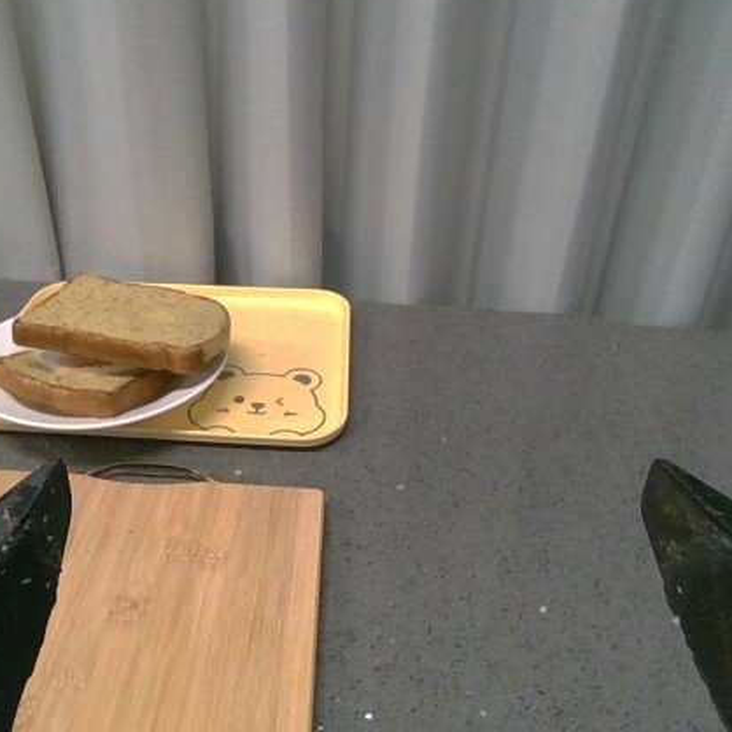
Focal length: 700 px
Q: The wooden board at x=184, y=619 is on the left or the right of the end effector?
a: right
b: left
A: b
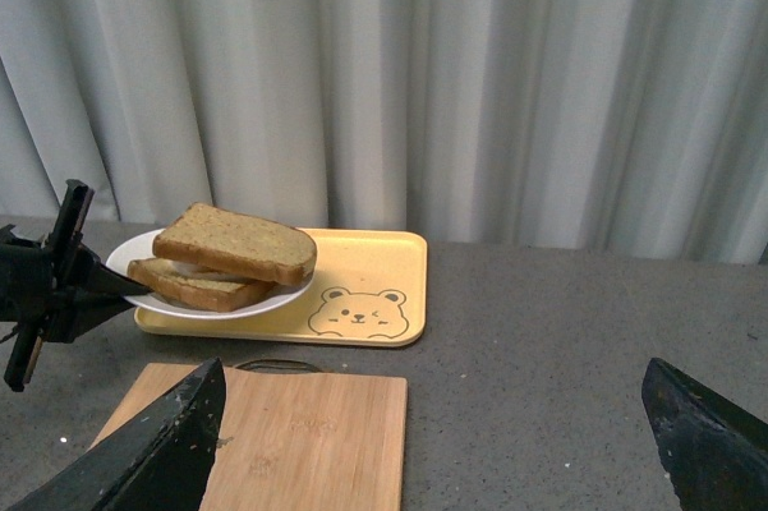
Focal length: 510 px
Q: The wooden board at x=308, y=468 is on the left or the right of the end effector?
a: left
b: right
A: a
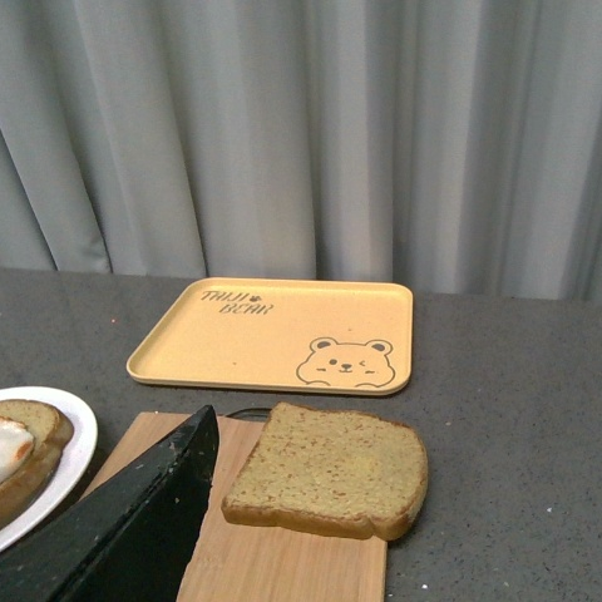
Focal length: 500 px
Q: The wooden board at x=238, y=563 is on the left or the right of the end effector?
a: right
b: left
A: b
